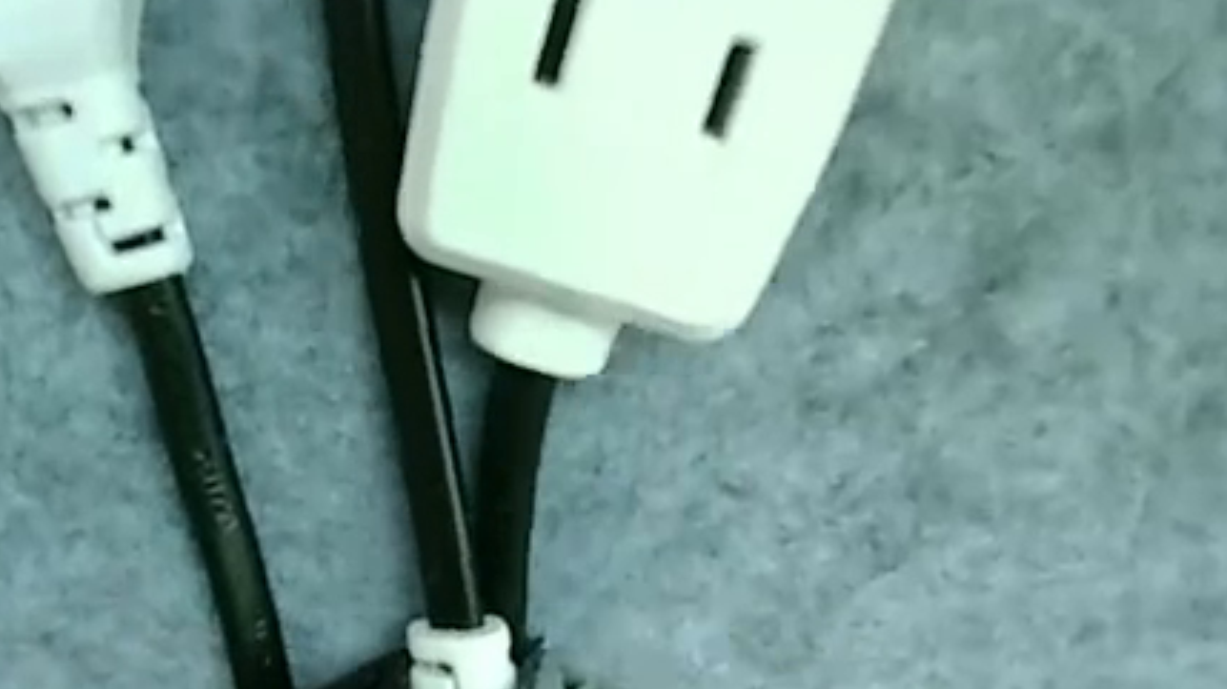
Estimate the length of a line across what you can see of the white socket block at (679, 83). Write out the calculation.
Real span ≈ 3.0 cm
Edge pixels: (428, 25), (841, 121)
Apparent span = √((841 - 428)² + (121 - 25)²) = 424 px
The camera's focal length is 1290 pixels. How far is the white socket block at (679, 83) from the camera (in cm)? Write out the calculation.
Distance from the camera = focal length × real span / apparent span = 1290 × 3.0 / 424 = 9.1 cm
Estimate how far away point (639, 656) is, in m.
0.120
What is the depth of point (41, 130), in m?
0.097
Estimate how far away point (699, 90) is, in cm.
9.0
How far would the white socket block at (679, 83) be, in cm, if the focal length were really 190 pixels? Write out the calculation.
Distance from the camera = focal length × real span / apparent span = 190 × 3.0 / 424 = 1.3 cm
